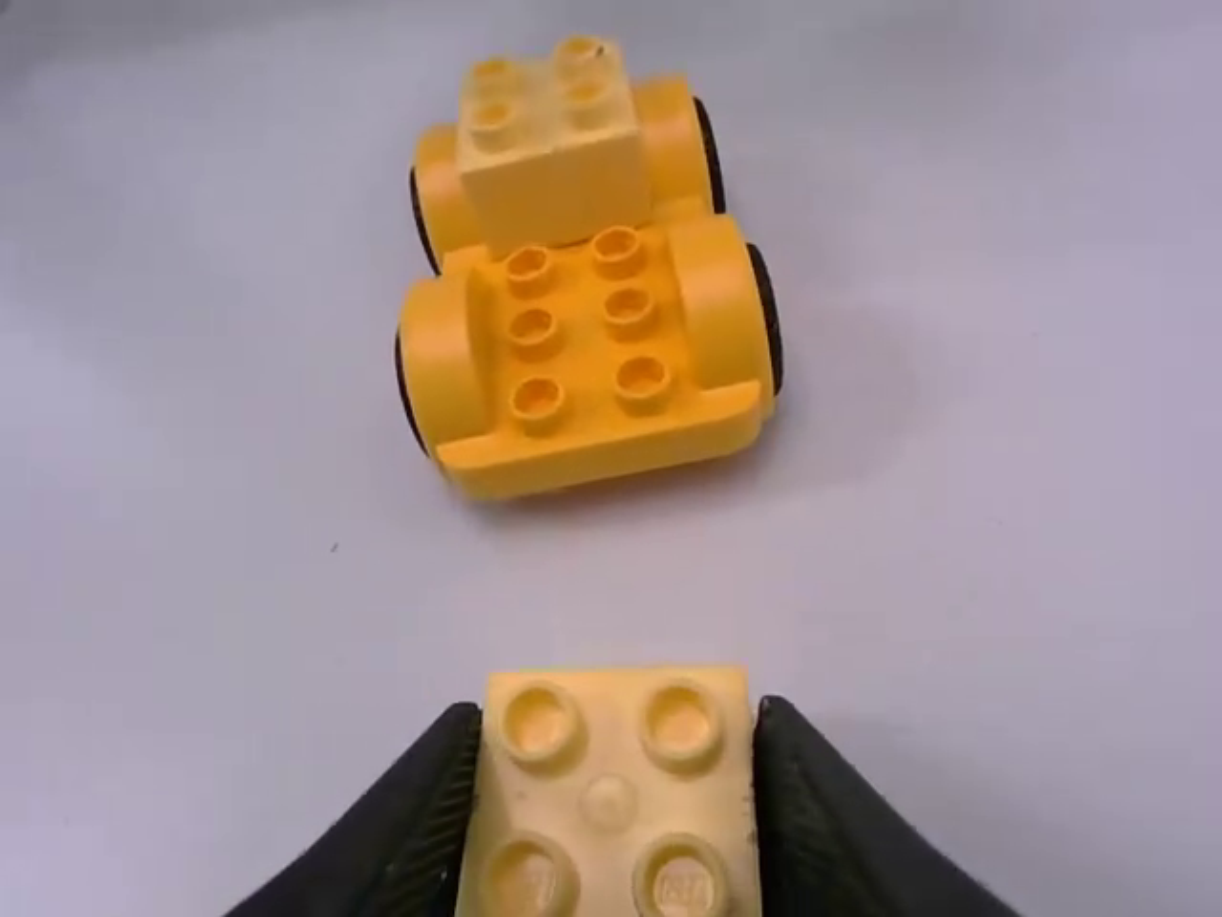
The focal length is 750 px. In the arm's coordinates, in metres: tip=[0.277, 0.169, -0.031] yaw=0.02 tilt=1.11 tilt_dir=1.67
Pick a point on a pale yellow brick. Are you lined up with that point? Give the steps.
Pale yellow brick: at (554, 163)
Spot straight below the gripper: (618, 742)
Gap right in the picture ~ -0.004 m
Gap up in the picture ~ 0.088 m
Picture right, in the arm's axes = (cos(yaw), sin(yaw)) = (cos(0.02), sin(0.02)) = (1.000, 0.020)
Picture up, in the arm's axes = (-sin(yaw), cos(yaw)) = (-0.020, 1.000)
Move = gap right * picture right + gap up * picture up = -0.004 * (1.000, 0.020) + 0.088 * (-0.020, 1.000) = (-0.006, 0.088) m
Goal = tip + move = (0.277, 0.169) + (-0.006, 0.088) = (0.271, 0.257) m
Distance to move = sqrt((-0.006)**2 + 0.088**2) = 0.088 m
Lined up (within 0.02 m)? 0.088 >= 0.02, so no
